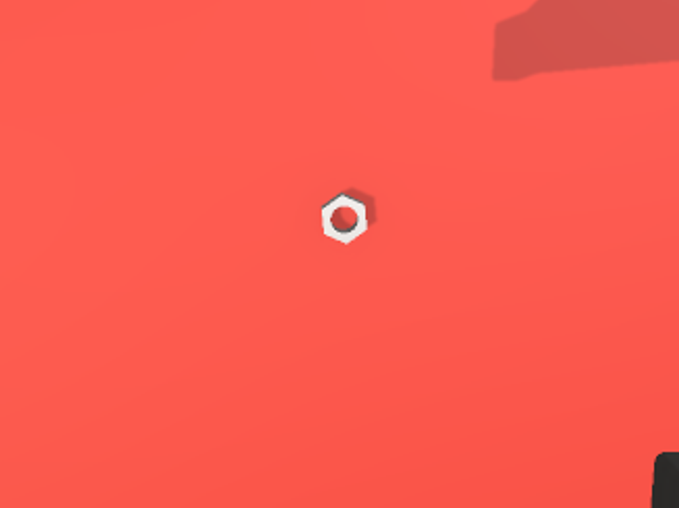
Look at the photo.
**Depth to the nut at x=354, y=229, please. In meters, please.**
0.305 m

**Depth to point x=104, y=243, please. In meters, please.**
0.309 m

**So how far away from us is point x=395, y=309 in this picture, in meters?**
0.317 m

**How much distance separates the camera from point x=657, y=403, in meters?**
0.327 m

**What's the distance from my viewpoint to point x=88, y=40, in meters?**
0.296 m

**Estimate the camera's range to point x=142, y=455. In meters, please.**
0.324 m

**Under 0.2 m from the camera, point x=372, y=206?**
no

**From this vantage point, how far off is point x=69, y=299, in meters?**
0.313 m

